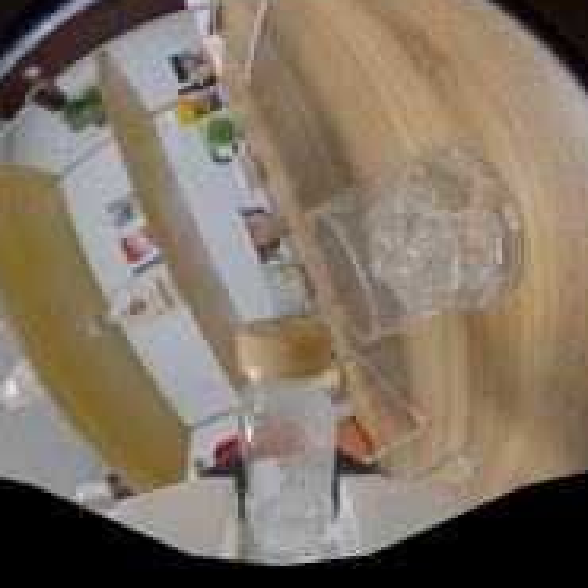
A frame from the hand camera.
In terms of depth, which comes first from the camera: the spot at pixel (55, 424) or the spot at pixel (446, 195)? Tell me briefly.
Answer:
The spot at pixel (446, 195).
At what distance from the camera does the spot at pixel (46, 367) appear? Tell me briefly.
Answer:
6.6 inches or so.
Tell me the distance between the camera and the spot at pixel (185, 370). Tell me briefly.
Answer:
It's roughly 82.5 inches from the lens.
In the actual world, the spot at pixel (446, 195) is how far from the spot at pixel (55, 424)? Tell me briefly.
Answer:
I'd say 90.9 inches.
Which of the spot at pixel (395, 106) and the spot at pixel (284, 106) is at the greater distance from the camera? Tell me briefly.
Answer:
The spot at pixel (284, 106).
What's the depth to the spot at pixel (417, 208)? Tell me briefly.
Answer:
Maybe 3.6 inches.
